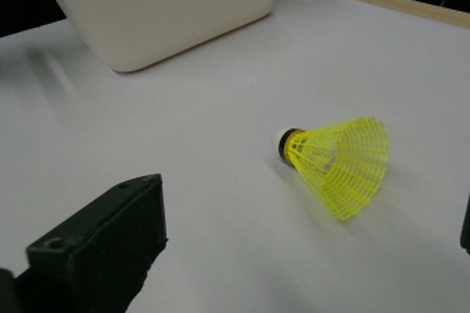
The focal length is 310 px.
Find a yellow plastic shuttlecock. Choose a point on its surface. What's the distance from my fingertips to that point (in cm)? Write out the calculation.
Where the fingertips would meet: pixel (306, 178), depth: about 11.2 cm
Yellow plastic shuttlecock: pixel (337, 154), depth: about 22.3 cm
Ahead = object depth - fingertip depth = 22.3 - 11.2 = 11.1 cm
Right of the fingertips: about 3.2 cm
Down from the fingertips: about -1.1 cm
Straight-line distance = sqrt(ahead^2 + right^2 + down^2) = sqrt(11.1^2 + 3.2^2 + (-1.1)^2) = 11.6 cm
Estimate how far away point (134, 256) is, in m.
0.076
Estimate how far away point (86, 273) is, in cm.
6.0
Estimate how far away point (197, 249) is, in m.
0.189
